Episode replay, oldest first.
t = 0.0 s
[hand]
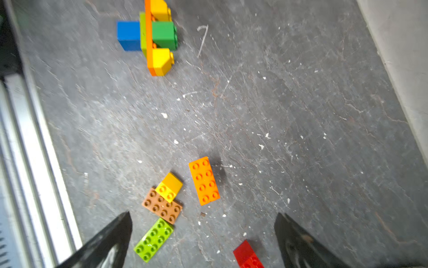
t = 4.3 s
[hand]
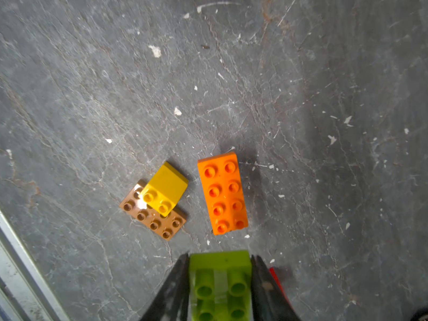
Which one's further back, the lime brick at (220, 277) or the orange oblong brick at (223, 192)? orange oblong brick
